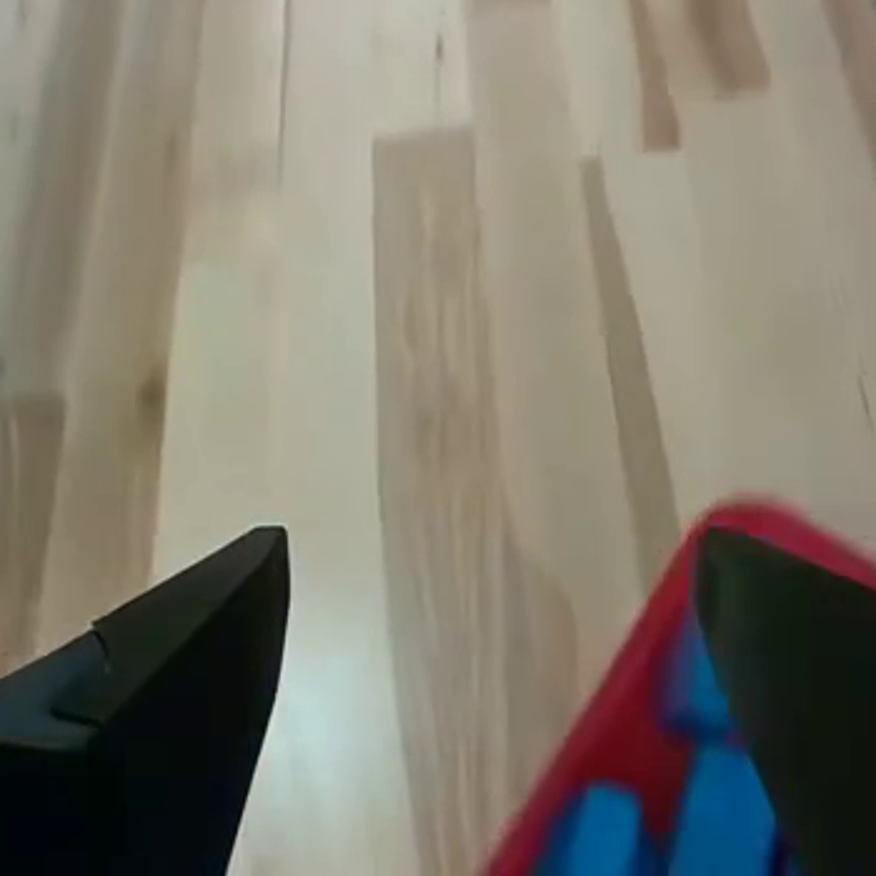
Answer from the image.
<question>Relative to where the hand is now, is the blue block at (722, 797) left or right?</question>
<answer>right</answer>
<question>What's the approach-axis offset to the blue block at (722, 797) from the fingertips? (in inches)</question>
<answer>3.0 in</answer>
